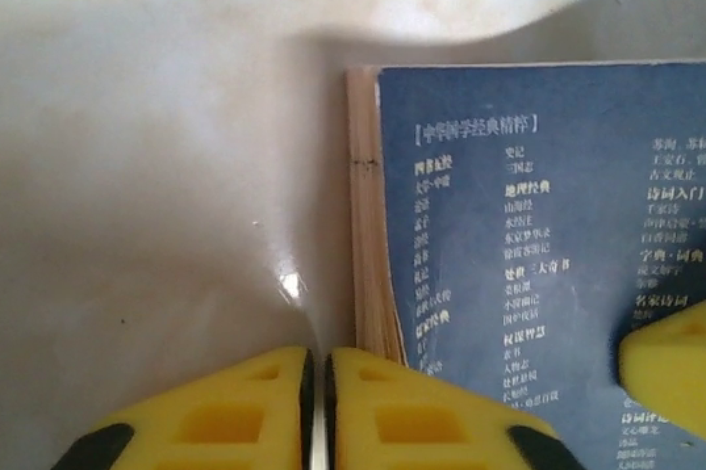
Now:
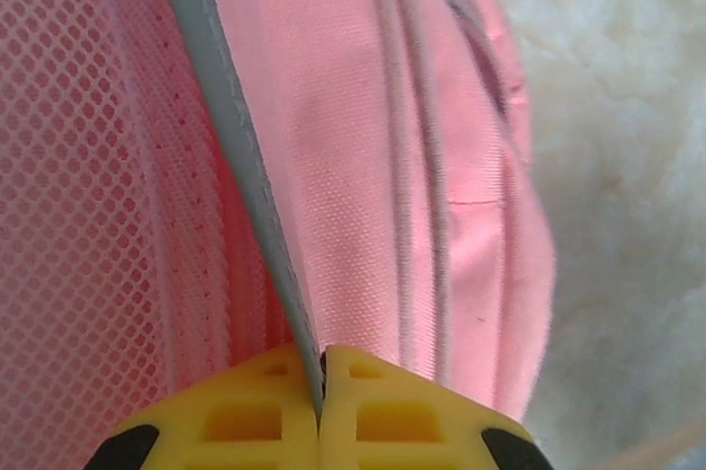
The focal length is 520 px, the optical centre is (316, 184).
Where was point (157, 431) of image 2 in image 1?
on the gripper
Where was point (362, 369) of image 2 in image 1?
on the gripper
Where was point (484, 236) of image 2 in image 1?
out of view
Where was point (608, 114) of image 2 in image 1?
out of view
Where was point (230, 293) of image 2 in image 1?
out of view
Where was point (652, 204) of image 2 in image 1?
out of view
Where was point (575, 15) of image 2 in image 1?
out of view
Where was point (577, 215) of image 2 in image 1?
out of view
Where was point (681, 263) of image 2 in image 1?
out of view
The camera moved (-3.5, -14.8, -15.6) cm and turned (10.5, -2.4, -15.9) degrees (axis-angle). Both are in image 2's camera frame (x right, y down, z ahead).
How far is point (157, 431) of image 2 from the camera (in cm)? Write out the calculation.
Same point in image 1: it moves with the camera, so can't triangulate
Depth: about 6.3 cm
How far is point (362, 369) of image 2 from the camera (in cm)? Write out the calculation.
Same point in image 1: it moves with the camera, so can't triangulate
Depth: about 8.1 cm
